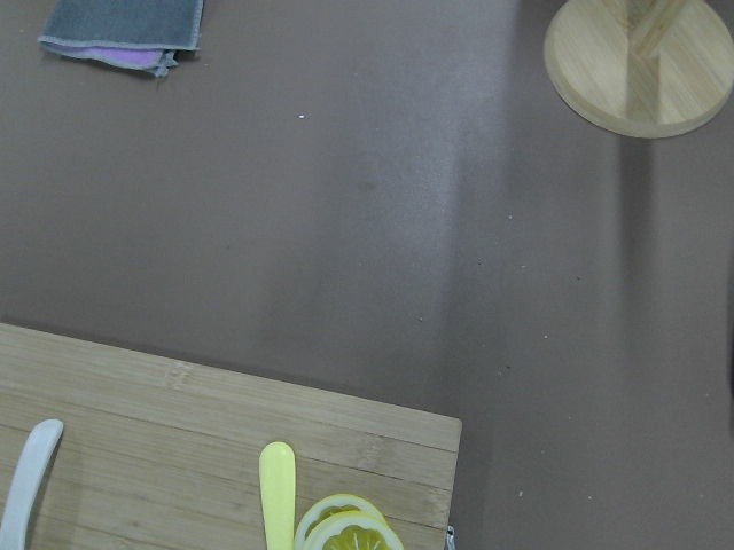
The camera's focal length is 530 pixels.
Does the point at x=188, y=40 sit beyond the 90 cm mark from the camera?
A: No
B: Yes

A

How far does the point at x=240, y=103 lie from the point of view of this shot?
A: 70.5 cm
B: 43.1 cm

B

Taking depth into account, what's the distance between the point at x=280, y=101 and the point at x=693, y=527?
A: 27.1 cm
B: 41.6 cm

B

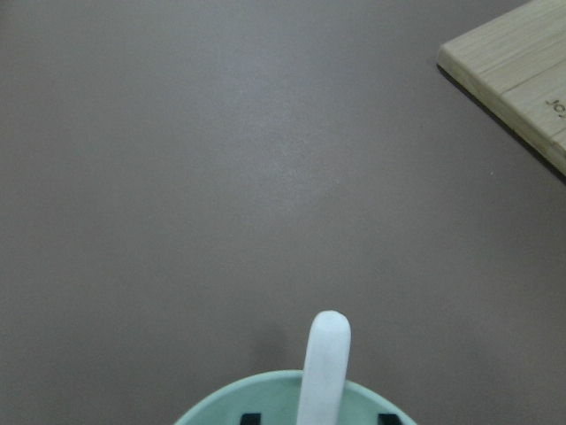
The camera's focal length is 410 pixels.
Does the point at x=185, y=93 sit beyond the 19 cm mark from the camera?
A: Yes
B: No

A

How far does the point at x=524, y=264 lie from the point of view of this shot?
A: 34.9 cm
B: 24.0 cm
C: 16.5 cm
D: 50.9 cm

B

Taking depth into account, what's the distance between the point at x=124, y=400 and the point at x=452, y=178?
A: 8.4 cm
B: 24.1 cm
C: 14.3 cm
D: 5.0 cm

B

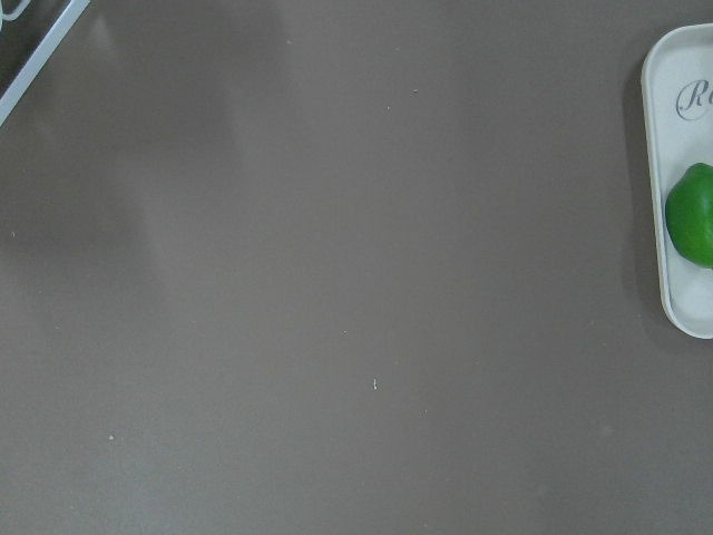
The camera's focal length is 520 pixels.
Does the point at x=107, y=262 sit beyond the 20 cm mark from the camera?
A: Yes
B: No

A

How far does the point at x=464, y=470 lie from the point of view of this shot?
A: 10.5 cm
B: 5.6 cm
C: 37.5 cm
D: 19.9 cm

C

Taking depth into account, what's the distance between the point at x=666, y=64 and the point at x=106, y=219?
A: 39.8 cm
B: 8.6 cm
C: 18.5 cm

A

